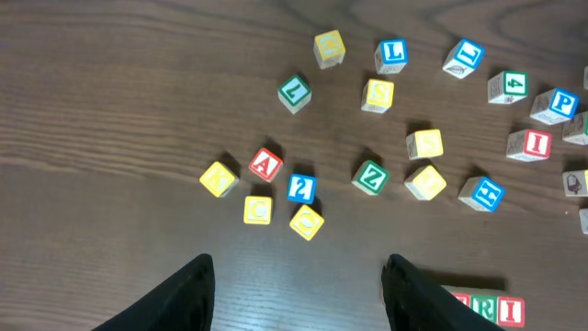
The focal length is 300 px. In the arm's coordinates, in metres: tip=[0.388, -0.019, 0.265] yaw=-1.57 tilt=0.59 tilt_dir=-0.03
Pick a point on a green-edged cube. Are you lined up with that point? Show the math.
Green-edged cube: at (370, 178)
Spot straight below the gripper: (290, 225)
Error right in the picture ≈ 0.091 m
Error up in the picture ≈ 0.053 m
Picture right, in the arm's axes = (cos(yaw), sin(yaw)) = (cos(-1.57), sin(-1.57)) = (0.001, -1.000)
Picture up, in the arm's axes = (-sin(yaw), cos(yaw)) = (1.000, 0.001)
Move = error right × picture right + error up × picture up = 0.091 × (0.001, -1.000) + 0.053 × (1.000, 0.001) = (0.053, -0.091) m
New position = tip + move = (0.388, -0.019) + (0.053, -0.091) = (0.441, -0.110) m
Length of the move = √(0.053² + (-0.091)²) = 0.105 m
Lined up (within 0.02 m)? 0.105 ≥ 0.02, so no
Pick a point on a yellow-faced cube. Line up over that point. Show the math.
Yellow-faced cube: at (307, 221)
Spot straight below the gripper: (290, 225)
Error right in the picture ≈ 0.019 m
Error up in the picture ≈ 0.005 m
Picture right, in the arm's axes = (cos(yaw), sin(yaw)) = (cos(-1.57), sin(-1.57)) = (0.001, -1.000)
Picture up, in the arm's axes = (-sin(yaw), cos(yaw)) = (1.000, 0.001)
Move = error right × picture right + error up × picture up = 0.019 × (0.001, -1.000) + 0.005 × (1.000, 0.001) = (0.005, -0.019) m
New position = tip + move = (0.388, -0.019) + (0.005, -0.019) = (0.393, -0.038) m
Length of the move = √(0.005² + (-0.019)²) = 0.01965 m
Already lined up (within 0.02 m)? 0.01965 < 0.02, so yes
